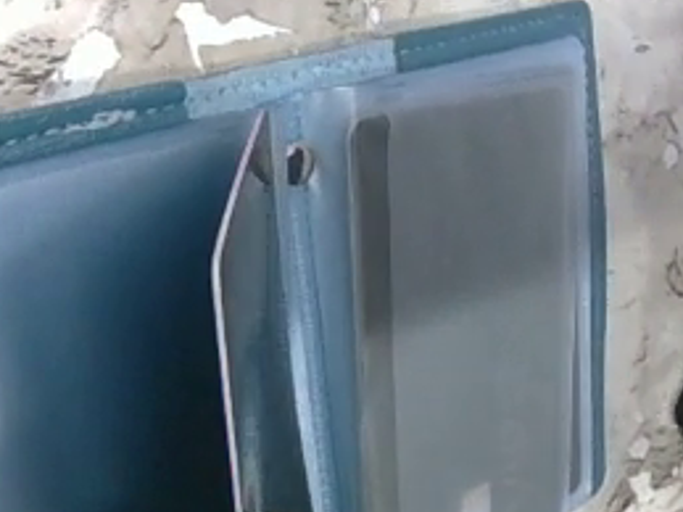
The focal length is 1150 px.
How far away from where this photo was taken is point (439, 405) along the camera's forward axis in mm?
196

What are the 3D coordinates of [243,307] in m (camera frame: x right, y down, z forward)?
(-0.014, 0.008, 0.162)

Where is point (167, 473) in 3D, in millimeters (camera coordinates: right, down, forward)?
(-24, 30, 154)

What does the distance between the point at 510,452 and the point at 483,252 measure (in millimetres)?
39

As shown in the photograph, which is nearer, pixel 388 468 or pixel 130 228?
pixel 130 228

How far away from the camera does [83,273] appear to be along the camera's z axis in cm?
14.3

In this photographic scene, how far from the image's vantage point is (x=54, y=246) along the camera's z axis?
0.459 ft

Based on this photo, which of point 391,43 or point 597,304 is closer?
point 391,43

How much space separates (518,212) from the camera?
20.7 centimetres

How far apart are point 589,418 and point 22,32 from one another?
0.136 m

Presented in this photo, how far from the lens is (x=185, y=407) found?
15.5 centimetres

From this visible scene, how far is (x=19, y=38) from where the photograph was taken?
0.481ft

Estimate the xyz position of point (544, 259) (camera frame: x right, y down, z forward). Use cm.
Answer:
(3.7, 0.1, 21.3)

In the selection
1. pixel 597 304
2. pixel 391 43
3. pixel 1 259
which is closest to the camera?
pixel 1 259

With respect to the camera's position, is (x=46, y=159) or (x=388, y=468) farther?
(x=388, y=468)

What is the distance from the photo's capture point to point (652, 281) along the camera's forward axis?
0.263 m

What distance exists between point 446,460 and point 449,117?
0.058 m

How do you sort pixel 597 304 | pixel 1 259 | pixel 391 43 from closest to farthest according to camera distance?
pixel 1 259
pixel 391 43
pixel 597 304

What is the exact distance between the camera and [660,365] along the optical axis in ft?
0.888

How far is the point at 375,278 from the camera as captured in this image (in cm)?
18.3

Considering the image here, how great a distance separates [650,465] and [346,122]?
0.139 meters

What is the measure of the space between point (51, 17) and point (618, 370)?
15.6cm
